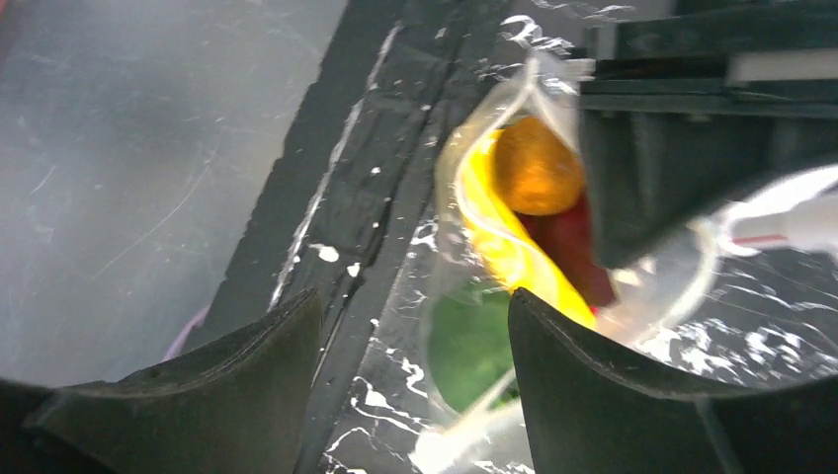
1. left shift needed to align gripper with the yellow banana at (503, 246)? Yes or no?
no
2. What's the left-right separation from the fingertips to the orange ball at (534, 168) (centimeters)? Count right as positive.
6.5
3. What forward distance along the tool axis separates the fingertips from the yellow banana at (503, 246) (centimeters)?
6.0
